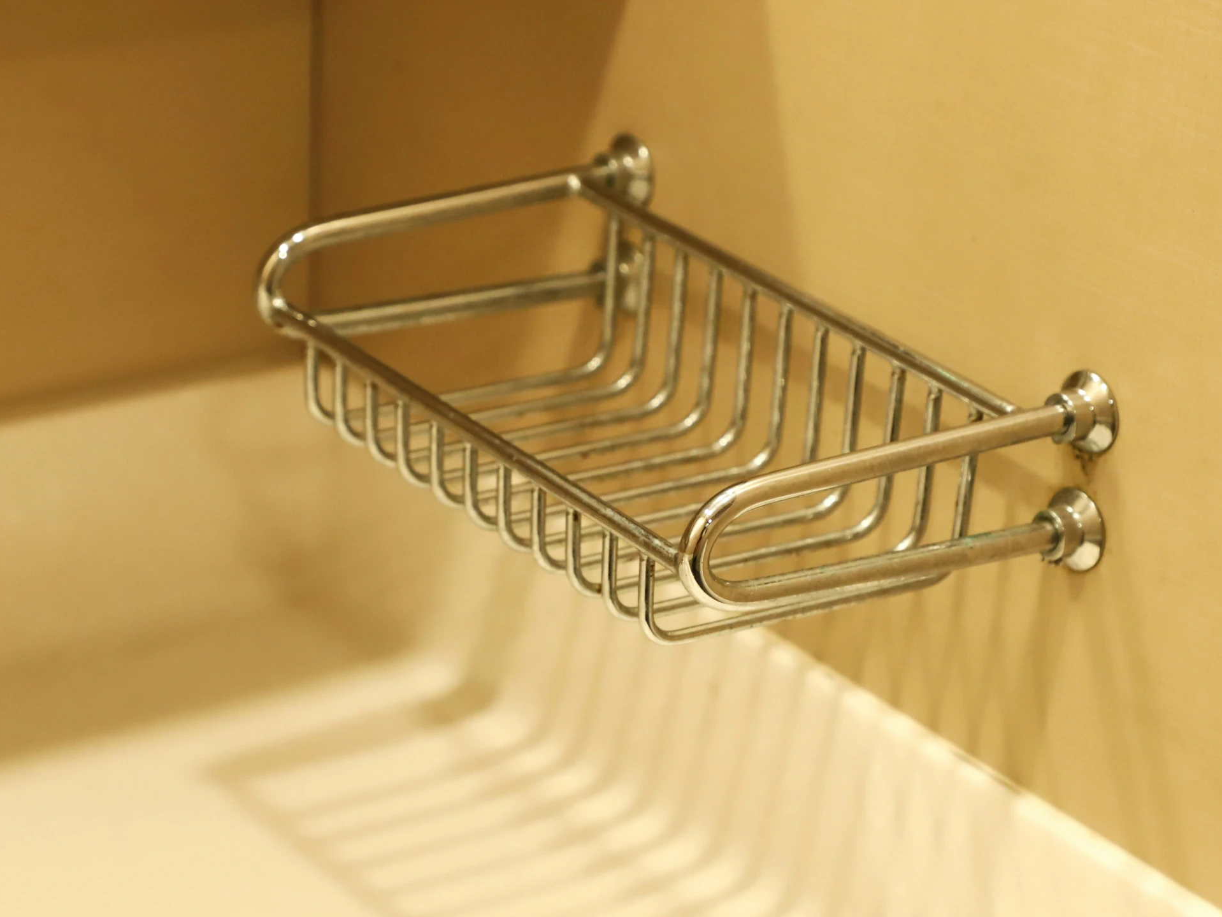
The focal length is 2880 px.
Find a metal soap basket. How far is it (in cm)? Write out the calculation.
Position in the image: (662, 448)
Endpoints: (258, 305), (1099, 533)
Span in the image = sqrt((1099 - 258)^2 + (533 - 305)^2) = 871 px
Actual span ≈ 16.0 cm
Distance from the camera = focal length * actual span / span in the image = 2880 * 16.0 / 871 = 52.9 cm
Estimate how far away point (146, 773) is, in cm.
59.3
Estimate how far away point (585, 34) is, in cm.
56.9
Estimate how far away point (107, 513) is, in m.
0.64
